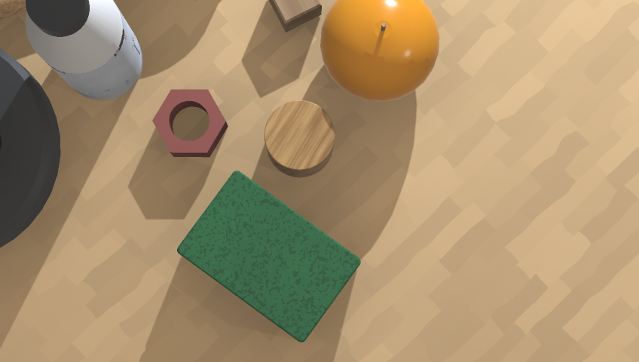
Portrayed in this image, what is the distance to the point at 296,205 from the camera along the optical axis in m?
0.74

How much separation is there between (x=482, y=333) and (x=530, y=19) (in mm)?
198

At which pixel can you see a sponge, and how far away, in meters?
(269, 256), 0.700 meters

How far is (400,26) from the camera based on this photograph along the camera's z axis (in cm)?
68.6

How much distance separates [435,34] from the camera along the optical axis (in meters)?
0.70

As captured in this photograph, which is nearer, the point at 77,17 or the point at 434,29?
the point at 77,17

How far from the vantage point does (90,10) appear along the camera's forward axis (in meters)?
0.63

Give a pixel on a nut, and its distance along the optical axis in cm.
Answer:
(177,105), 72.6 cm

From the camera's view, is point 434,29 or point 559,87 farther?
point 559,87

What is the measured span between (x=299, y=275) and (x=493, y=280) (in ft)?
0.40

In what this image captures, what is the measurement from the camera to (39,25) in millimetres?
606

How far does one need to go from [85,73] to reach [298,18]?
14.0 centimetres

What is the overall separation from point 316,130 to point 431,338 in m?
0.15

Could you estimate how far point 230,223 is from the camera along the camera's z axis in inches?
27.65

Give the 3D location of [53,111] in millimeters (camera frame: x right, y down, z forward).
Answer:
(-163, -42, 735)

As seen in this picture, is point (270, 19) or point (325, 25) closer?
point (325, 25)

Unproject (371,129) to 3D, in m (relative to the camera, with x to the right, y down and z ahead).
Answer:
(0.032, -0.032, 0.745)

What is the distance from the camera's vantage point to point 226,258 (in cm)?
70.0

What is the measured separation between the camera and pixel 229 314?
732 mm
